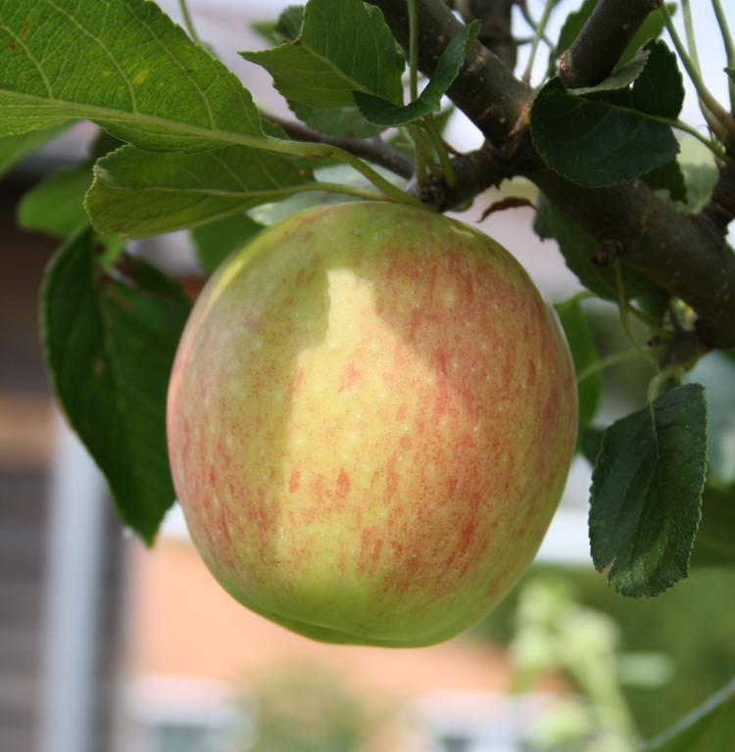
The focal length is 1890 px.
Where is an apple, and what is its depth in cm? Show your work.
Pixel: (370, 425)
Edges: (363, 640), (378, 206)
Size in the image = √((378 - 363)² + (640 - 206)²) = 434 px
Physical size ≈ 7.3 cm
Distance = focal length · physical size / size in the image = 1890 · 7.3 / 434 = 31.8 cm
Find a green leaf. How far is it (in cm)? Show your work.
Pixel: (115, 370)
Edges: (88, 229), (147, 540)
Size in the image = √((147 - 88)² + (540 - 229)²) = 317 px
Physical size ≈ 6.9 cm
Distance = focal length · physical size / size in the image = 1890 · 6.9 / 317 = 41.1 cm
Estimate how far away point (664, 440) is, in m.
0.326
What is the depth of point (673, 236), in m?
0.330
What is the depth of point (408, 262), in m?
0.317
